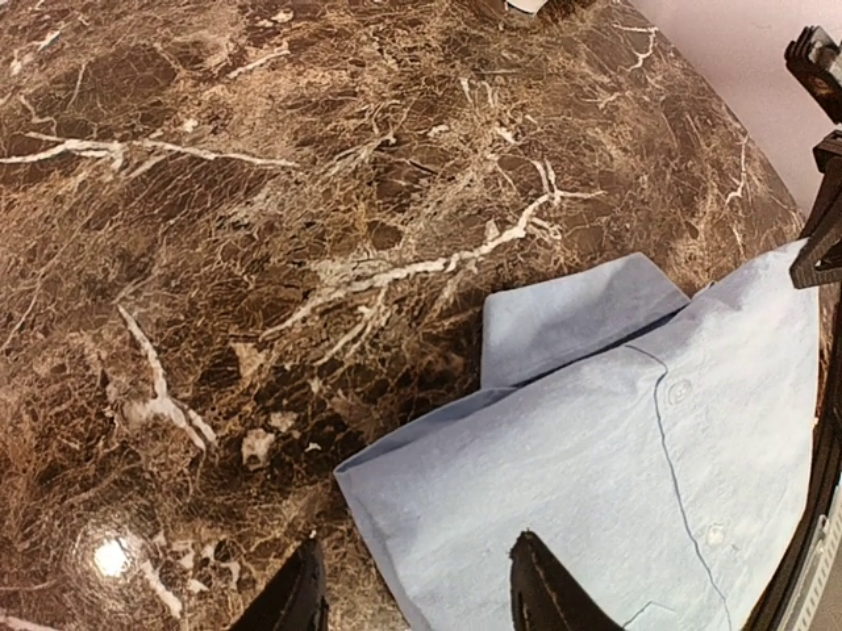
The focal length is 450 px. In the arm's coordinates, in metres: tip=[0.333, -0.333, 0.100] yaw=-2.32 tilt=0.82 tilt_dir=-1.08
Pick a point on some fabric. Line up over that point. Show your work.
Fabric: pixel (636, 430)
Where the gripper would land: (357, 524)
Offset right in the image ≈ 0.129 m
Offset up in the image ≈ 0.034 m
Image right, in the arm's axes = (cos(yaw), sin(yaw)) = (cos(-2.32), sin(-2.32)) = (-0.681, -0.732)
Image up, in the arm's axes = (-sin(yaw), cos(yaw)) = (0.732, -0.681)
Move = offset right × image right + offset up × image up = 0.129 × (-0.681, -0.732) + 0.034 × (0.732, -0.681) = (-0.063, -0.118) m
Target = tip + move = (0.333, -0.333) + (-0.063, -0.118) = (0.270, -0.451) m
Distance to move = √((-0.063)² + (-0.118)²) = 0.134 m
Lined up before the move (within 0.02 m)? 0.134 ≥ 0.02, so no
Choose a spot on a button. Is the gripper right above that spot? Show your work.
Button: pixel (682, 388)
Where the gripper would land: (357, 524)
Offset right in the image ≈ 0.160 m
Offset up in the image ≈ 0.052 m
Image right, in the arm's axes = (cos(yaw), sin(yaw)) = (cos(-2.32), sin(-2.32)) = (-0.681, -0.732)
Image up, in the arm's axes = (-sin(yaw), cos(yaw)) = (0.732, -0.681)
Move = offset right × image right + offset up × image up = 0.160 × (-0.681, -0.732) + 0.052 × (0.732, -0.681) = (-0.071, -0.153) m
Target = tip + move = (0.333, -0.333) + (-0.071, -0.153) = (0.262, -0.486) m
Distance to move = √((-0.071)² + (-0.153)²) = 0.169 m
Lined up (within 0.02 m)? 0.169 ≥ 0.02, so no
